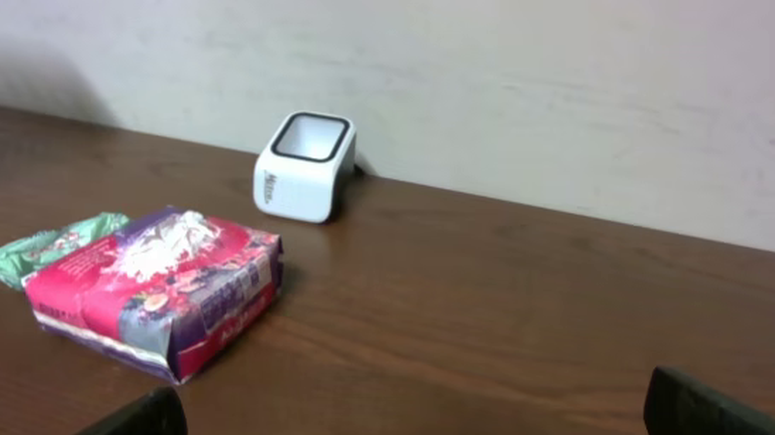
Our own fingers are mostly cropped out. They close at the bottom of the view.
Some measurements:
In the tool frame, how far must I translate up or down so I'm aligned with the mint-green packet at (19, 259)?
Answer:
7.4 centimetres down
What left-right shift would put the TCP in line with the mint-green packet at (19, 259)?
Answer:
28.9 centimetres to the left
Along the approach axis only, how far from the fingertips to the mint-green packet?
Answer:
23.3 centimetres
